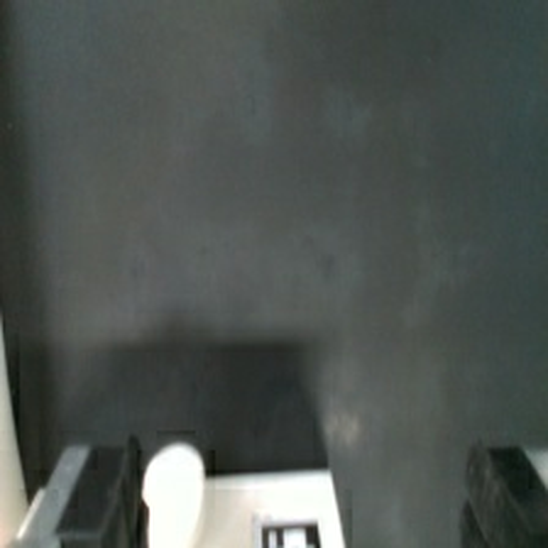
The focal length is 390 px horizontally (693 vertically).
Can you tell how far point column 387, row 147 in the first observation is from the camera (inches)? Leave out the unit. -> 5.2
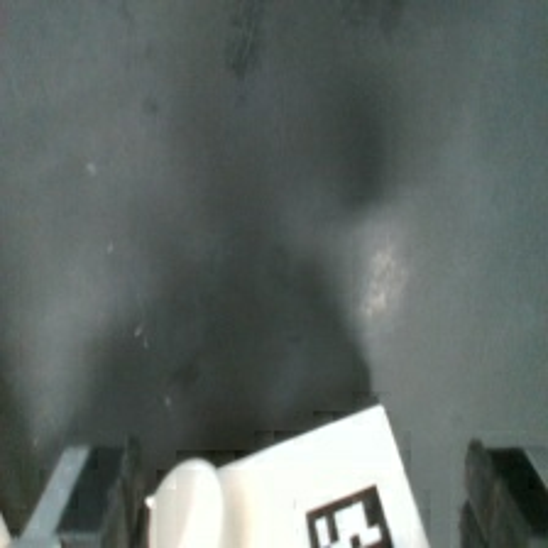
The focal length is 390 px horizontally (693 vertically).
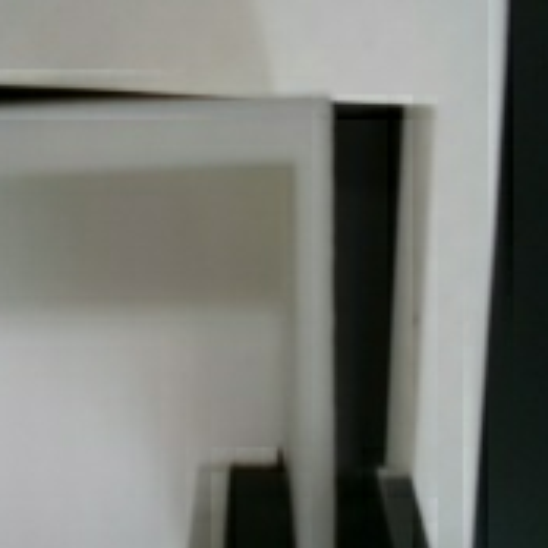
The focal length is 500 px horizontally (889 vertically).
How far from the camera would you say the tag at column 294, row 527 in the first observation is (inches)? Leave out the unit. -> 5.5
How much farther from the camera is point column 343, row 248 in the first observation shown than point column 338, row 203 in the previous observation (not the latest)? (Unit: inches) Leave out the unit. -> 1.3
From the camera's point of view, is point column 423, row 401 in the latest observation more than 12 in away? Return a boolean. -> False
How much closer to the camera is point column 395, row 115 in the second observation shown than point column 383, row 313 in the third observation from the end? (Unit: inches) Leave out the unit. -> 1.7
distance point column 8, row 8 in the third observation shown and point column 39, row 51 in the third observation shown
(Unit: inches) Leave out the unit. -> 0.4
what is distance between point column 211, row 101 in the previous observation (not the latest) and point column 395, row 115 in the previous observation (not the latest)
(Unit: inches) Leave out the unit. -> 1.9
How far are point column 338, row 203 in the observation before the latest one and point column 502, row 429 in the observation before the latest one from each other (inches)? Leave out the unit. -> 3.2
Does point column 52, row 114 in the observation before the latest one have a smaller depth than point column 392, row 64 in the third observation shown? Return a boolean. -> True
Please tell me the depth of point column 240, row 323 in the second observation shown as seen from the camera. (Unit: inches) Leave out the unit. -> 4.4
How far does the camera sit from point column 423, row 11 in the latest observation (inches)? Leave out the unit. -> 5.7
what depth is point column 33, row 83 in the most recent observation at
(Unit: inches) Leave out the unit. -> 5.5
